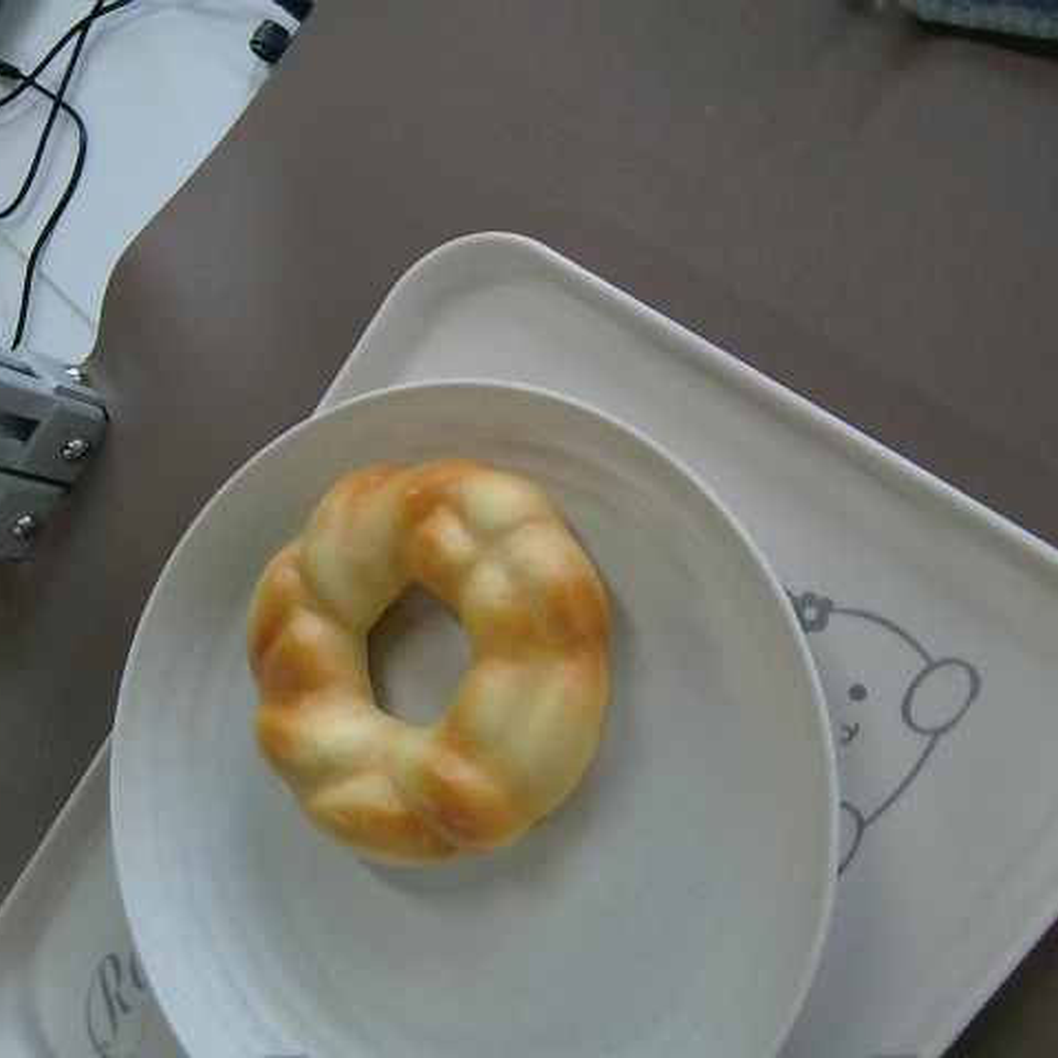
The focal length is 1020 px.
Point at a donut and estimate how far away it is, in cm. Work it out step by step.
Position in the image: (457, 787)
Opposite edges: (427, 463), (427, 862)
Span in pixels = 862 - 463 = 399 px
Physical span ~ 9.5 cm
Distance = focal length * physical span / span in pixels = 1020 * 9.5 / 399 = 24.3 cm
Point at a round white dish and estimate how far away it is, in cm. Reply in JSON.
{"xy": [653, 924], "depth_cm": 24.0}
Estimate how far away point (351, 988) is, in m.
0.270
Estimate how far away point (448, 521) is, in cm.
24.3
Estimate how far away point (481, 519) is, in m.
0.240
